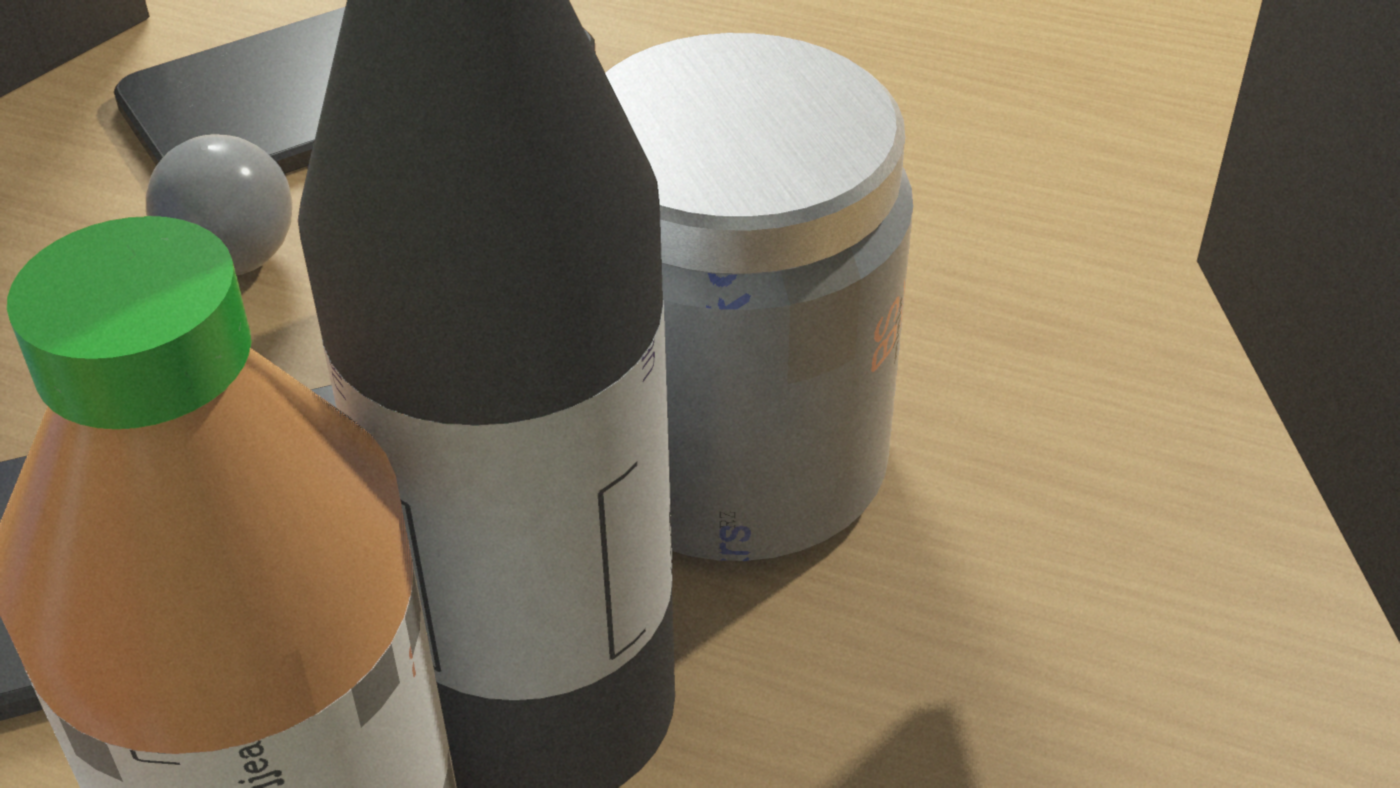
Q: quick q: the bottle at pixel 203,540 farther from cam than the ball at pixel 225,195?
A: no
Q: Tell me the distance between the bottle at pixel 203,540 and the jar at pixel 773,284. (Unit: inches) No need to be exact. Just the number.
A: 6
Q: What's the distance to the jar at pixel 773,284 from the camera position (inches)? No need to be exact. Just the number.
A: 14
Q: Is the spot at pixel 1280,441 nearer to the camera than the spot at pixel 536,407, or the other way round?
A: spot at pixel 536,407
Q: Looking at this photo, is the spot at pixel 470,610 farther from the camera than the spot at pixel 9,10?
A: no
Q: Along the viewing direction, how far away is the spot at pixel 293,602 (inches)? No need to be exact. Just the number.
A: 10
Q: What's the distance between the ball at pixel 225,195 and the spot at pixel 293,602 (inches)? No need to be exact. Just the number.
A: 9
